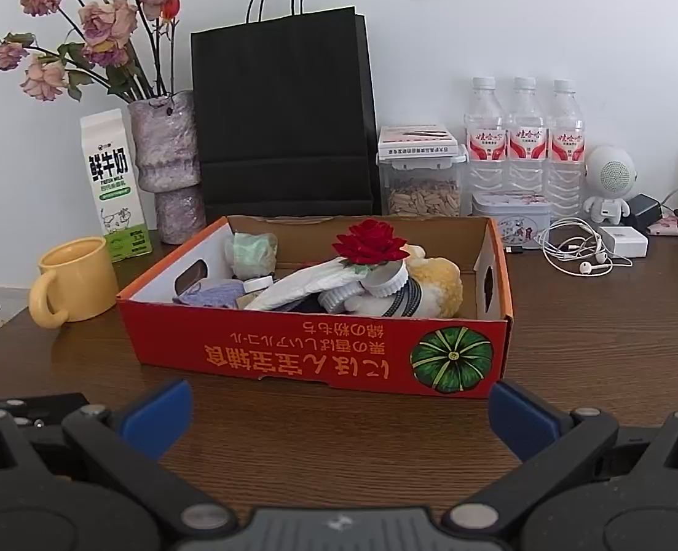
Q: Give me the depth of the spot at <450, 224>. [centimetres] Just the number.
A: 50.3
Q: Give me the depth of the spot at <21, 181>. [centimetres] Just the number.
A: 87.1
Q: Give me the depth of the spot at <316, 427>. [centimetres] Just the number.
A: 31.8
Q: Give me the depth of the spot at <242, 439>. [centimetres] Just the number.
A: 31.1
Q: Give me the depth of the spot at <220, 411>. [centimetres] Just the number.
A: 34.1
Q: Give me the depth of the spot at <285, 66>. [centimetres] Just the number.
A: 57.2
